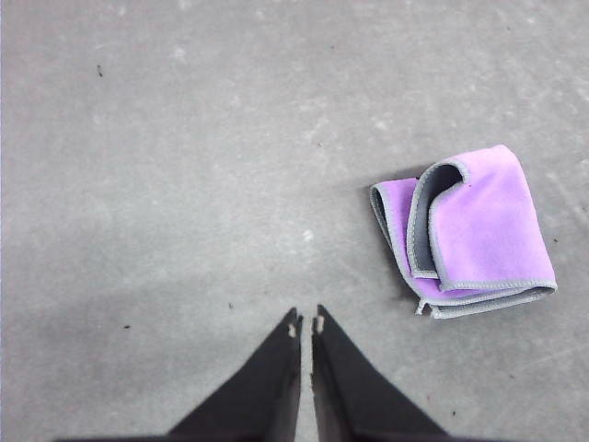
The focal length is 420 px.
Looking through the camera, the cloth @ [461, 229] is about 35.4 cm away.
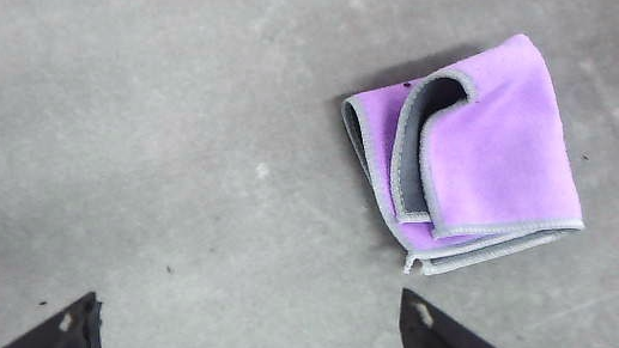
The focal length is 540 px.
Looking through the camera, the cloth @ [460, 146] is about 35.1 cm away.
